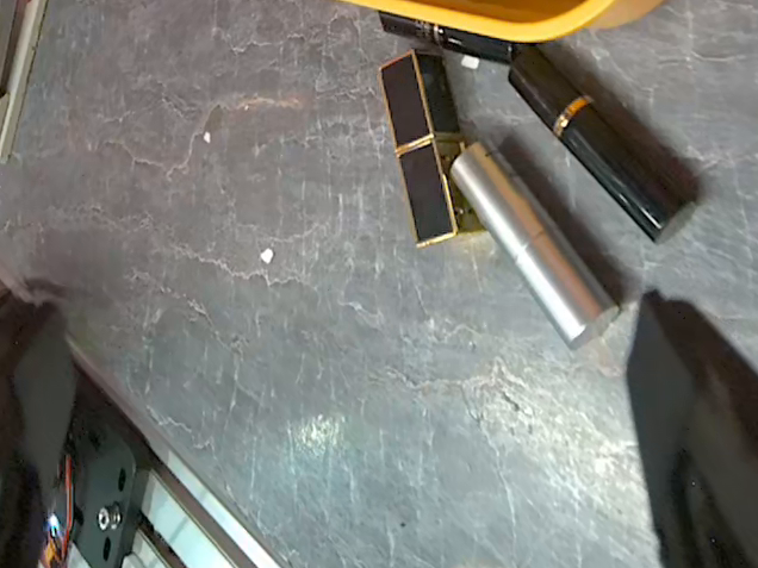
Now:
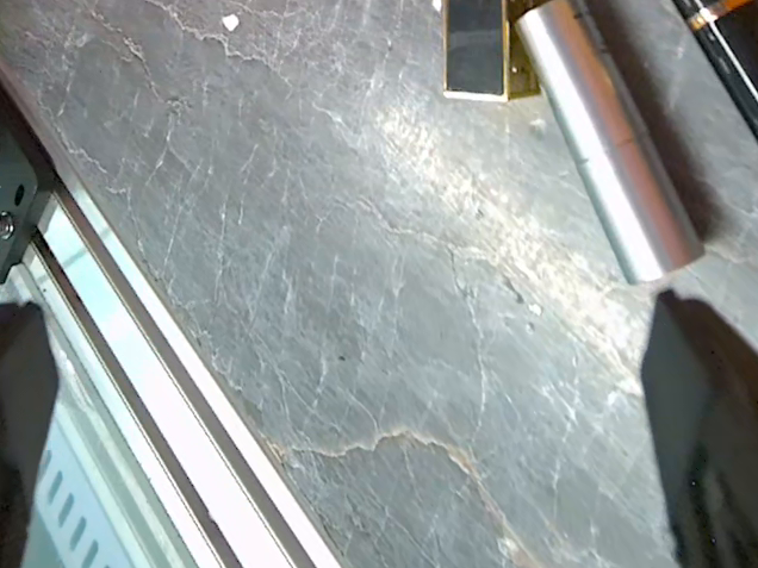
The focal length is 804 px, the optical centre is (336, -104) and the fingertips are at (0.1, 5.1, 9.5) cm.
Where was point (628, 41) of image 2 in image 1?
[534, 165]
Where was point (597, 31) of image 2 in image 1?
[507, 162]
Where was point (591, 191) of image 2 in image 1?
[531, 287]
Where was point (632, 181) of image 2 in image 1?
[548, 264]
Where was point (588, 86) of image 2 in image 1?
[501, 200]
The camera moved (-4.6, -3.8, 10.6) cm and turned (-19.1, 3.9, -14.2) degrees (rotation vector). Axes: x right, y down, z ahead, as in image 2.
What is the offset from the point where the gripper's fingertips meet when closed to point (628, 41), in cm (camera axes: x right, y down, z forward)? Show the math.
Match in image 1: (534, 165)
Lens distortion: small
With the camera's turn undone = (534, 165) rotated by (19.1, -3.9, 14.2) degrees = (432, -81)
Disparity in x = 432 - 628 = -196 px
Pixels from centre = 432 - 336 = 96 px
Depth = (focal length * move right - pixels from centre * move ahead) / disparity = (804 * (-4.6) - 96 * 10.6) / (-196) = (-3698.4 - 1017.6) / (-196) = -4716 / (-196) = 24.1 cm
Right of the camera ≈ 8.8 cm
Down from the camera ≈ 4.1 cm
From the fingertips = (right, down, depth) - fingertips = (8.8, 4.1, 24.1) - (0.1, 5.1, 9.5) = (8.7, -1.0, 14.6) cm
Between the fingers? no
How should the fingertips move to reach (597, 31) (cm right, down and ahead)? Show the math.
Match in image 1: (507, 162)
Lens distortion: small
With the camera's turn undone = (507, 162) rotated by (19.1, -3.9, 14.2) degrees = (409, -89)
Disparity in x = 409 - 597 = -188 px
Pixels from centre = 409 - 336 = 73 px
Depth = (focal length * move right - pixels from centre * move ahead) / disparity = (804 * (-4.6) - 73 * 10.6) / (-188) = (-3698.4 - 773.8) / (-188) = -4472.2 / (-188) = 23.8 cm
Right of the camera ≈ 7.7 cm
Down from the camera ≈ 3.7 cm
From the fingertips = (right, down, depth) - fingertips = (7.7, 3.7, 23.8) - (0.1, 5.1, 9.5) = (7.6, -1.4, 14.3) cm
Between the fingers? no
